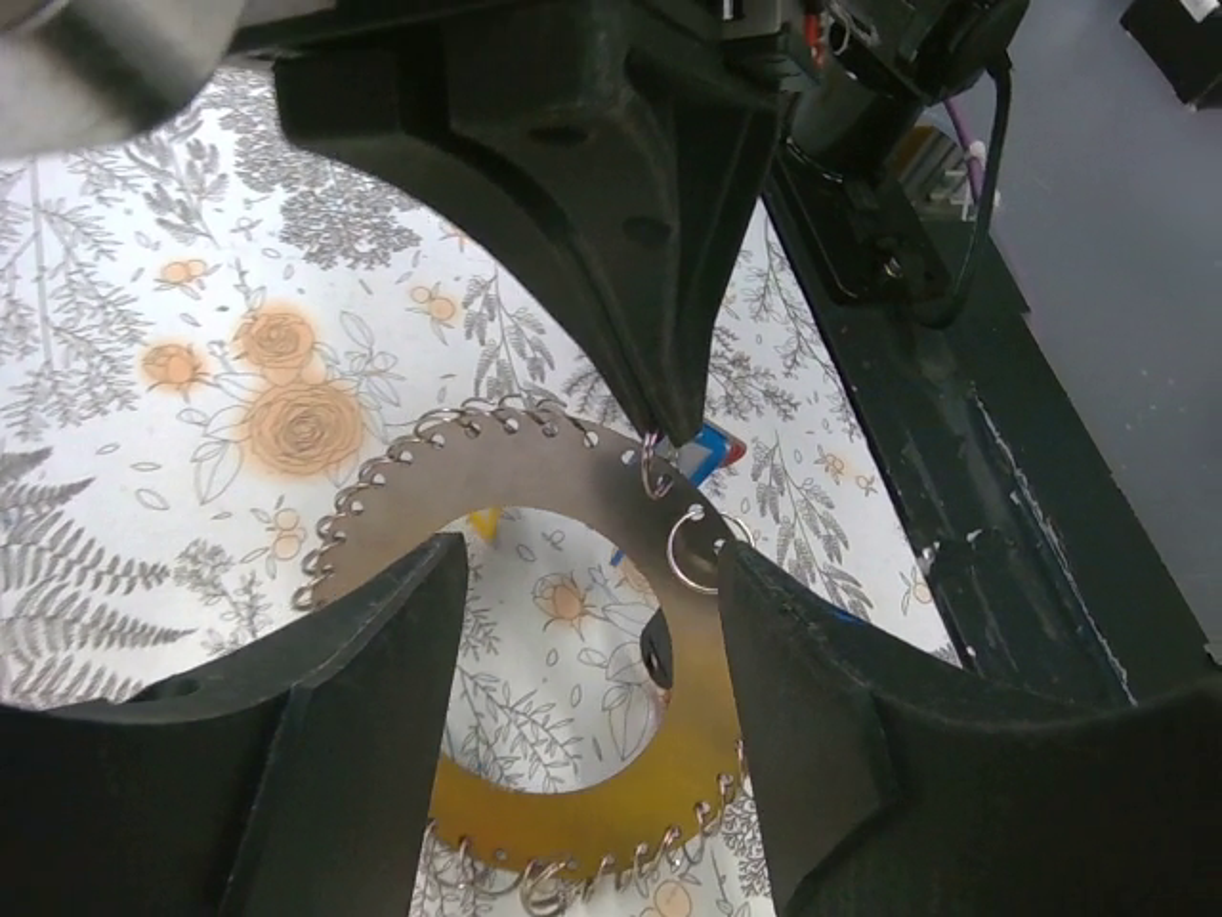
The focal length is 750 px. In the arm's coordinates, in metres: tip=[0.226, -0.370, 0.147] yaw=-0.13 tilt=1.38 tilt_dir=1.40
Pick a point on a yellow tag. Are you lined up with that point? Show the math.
Yellow tag: at (485, 530)
Where the gripper would land, going straight down: (523, 688)
Gap right in the picture: about -0.018 m
Gap up in the picture: about 0.057 m
Picture right, in the arm's axes = (cos(yaw), sin(yaw)) = (cos(-0.13), sin(-0.13)) = (0.992, -0.130)
Picture up, in the arm's axes = (-sin(yaw), cos(yaw)) = (0.130, 0.992)
Move = gap right * picture right + gap up * picture up = -0.018 * (0.992, -0.130) + 0.057 * (0.130, 0.992) = (-0.010, 0.059) m
Target = tip + move = (0.226, -0.370) + (-0.010, 0.059) = (0.216, -0.311) m
Distance to move = sqrt((-0.010)^2 + 0.059^2) = 0.060 m
Lined up (within 0.02 m)? 0.060 >= 0.02, so no
